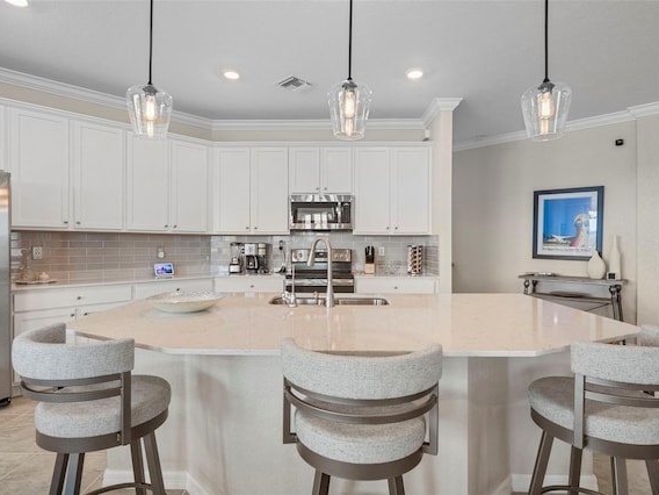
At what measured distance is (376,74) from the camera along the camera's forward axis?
3.33 metres

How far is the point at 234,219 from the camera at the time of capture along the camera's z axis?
4480mm

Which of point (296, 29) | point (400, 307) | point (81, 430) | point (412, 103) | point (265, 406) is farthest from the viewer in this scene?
point (412, 103)

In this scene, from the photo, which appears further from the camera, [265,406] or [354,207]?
[354,207]

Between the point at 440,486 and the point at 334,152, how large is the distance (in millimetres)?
3520

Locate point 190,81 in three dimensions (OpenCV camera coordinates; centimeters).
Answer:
(-128, -153, 352)

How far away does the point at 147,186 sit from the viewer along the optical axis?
158 inches

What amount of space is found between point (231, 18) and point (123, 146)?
201 centimetres

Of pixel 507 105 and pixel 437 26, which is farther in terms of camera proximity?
pixel 507 105

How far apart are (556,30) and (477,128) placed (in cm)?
222

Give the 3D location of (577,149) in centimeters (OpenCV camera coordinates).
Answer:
(303, -120, 465)

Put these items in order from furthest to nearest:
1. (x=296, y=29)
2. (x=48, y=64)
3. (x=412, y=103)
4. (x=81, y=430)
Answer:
(x=412, y=103) → (x=48, y=64) → (x=296, y=29) → (x=81, y=430)

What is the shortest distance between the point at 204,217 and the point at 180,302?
8.63 ft

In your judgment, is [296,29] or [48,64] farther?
[48,64]

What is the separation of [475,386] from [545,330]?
387 millimetres

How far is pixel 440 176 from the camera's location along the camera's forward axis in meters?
4.02

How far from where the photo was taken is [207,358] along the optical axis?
1.76 meters

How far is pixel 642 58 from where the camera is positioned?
3040 mm

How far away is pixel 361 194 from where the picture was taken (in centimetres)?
443

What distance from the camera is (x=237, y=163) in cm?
447

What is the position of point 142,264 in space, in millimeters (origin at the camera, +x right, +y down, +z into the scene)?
(-2102, 188, 4261)

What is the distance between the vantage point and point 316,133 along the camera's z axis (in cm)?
461

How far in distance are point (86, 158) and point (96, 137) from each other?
0.23 metres
